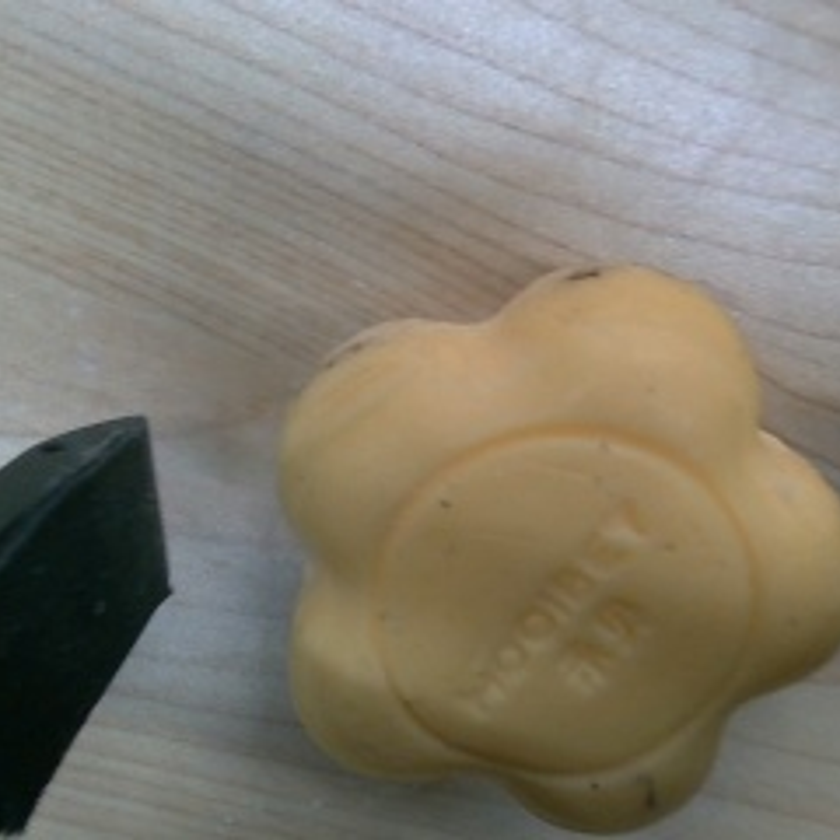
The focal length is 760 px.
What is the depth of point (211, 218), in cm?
9.4
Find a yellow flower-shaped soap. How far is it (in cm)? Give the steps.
Pixel: (589, 568)
Edges: (295, 640), (822, 482)
Size in the image = √((822 - 295)² + (640 - 482)²) = 550 px
Real size ≈ 5.4 cm
Distance from the camera = focal length × real size / size in the image = 760 × 5.4 / 550 = 7.5 cm
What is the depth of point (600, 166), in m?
0.092
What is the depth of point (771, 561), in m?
0.072
